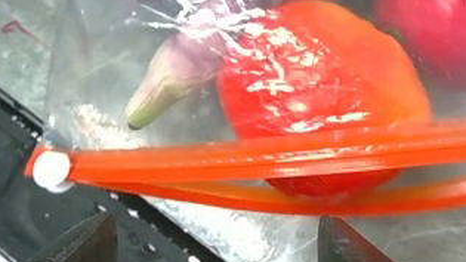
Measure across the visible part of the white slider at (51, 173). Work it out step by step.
Physical span ≈ 1.6 cm
Opposite edges: (51, 151), (51, 191)
Span in the image = 191 - 151 = 40 px
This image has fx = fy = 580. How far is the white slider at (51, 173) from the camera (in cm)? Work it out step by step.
Distance = focal length · physical span / span in the image = 580 · 1.6 / 40 = 23.2 cm
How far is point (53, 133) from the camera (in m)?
0.289
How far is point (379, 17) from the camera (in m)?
0.197
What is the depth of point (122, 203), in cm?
28.5
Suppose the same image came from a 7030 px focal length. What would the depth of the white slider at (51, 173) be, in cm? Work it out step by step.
Distance = focal length · physical span / span in the image = 7030 · 1.6 / 40 = 281.2 cm
